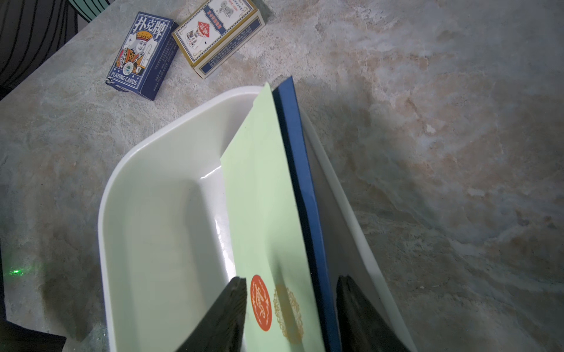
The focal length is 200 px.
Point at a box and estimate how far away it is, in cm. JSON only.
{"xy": [142, 62], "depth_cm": 22.3}
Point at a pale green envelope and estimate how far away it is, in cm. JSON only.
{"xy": [267, 238], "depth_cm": 11.6}
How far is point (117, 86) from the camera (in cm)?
23.6
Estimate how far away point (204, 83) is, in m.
0.217
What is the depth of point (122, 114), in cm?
24.3
